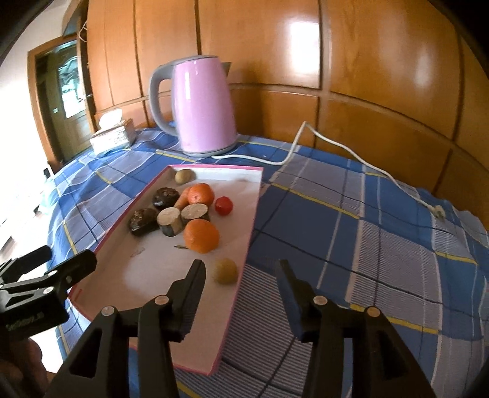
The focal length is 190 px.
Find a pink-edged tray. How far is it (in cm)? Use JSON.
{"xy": [136, 270], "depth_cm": 19.7}
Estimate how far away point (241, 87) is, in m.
0.46
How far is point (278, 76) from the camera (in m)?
0.39
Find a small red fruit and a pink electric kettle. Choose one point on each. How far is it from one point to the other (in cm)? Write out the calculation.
Small red fruit: pixel (223, 205), depth ≈ 25.2 cm
Pink electric kettle: pixel (201, 97), depth ≈ 33.4 cm
Difference in the image plane ≈ 23.9 cm
Depth difference = 33.4 - 25.2 = 8.2 cm
Distance = √(difference in the image plane² + depth difference²) = √(23.9² + 8.2²) = 25.3 cm
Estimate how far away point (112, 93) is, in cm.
74.2
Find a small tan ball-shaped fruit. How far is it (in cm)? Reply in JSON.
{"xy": [225, 267], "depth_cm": 17.4}
